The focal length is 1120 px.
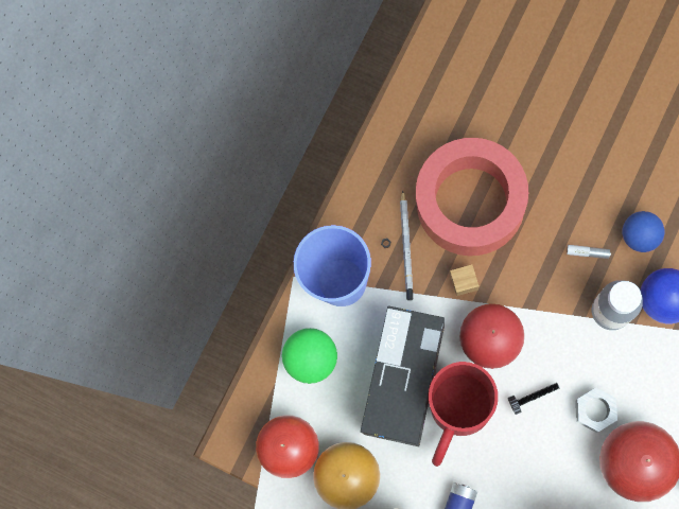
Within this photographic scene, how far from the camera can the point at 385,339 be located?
43.24 inches

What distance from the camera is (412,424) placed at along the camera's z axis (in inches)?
42.51

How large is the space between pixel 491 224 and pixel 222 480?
104.6cm

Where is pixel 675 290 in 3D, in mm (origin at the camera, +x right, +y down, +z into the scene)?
(333, 35, 1101)

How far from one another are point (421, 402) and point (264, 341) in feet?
0.641

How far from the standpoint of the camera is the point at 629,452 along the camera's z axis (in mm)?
1061

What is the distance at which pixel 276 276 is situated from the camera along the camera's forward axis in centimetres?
208.3

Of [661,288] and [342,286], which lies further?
[342,286]

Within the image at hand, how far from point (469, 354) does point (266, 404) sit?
220 millimetres

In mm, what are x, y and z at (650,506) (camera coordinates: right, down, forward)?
(313, 253, 1116)

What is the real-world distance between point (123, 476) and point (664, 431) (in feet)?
3.967

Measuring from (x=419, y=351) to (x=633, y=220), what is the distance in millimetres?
263

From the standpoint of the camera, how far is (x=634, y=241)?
1.137 m

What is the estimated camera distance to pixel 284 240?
6.873 ft

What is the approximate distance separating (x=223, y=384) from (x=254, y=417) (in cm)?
89.2

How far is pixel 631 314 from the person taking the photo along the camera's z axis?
1085 mm

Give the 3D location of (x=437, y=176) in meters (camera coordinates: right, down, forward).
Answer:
(0.101, -0.081, 1.155)

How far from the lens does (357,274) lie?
1186 millimetres

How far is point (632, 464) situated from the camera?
1.057 meters
